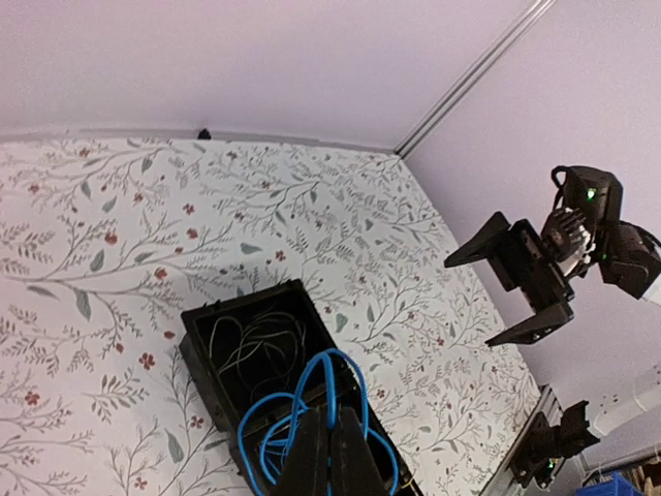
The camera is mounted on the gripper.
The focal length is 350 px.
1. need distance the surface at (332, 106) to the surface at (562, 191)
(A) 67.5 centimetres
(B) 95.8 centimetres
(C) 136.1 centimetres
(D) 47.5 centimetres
(D) 47.5 centimetres
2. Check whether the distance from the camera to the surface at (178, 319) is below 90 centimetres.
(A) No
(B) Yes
(B) Yes
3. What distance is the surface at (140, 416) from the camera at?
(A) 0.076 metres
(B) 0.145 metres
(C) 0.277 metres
(C) 0.277 metres
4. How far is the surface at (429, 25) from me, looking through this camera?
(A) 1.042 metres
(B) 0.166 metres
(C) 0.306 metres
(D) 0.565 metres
(D) 0.565 metres
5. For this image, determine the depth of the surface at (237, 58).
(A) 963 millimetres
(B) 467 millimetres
(B) 467 millimetres
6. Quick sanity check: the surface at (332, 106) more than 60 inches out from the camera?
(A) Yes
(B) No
(B) No
